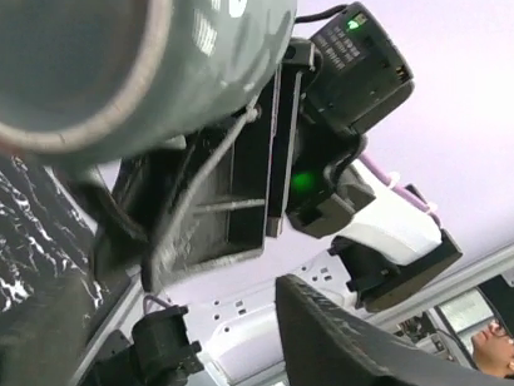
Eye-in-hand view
Prompt: Is the dark grey mug leftward or rightward of the gripper?
Response: left

Prompt: Find the depth of the dark grey mug.
Response: 4.5 inches

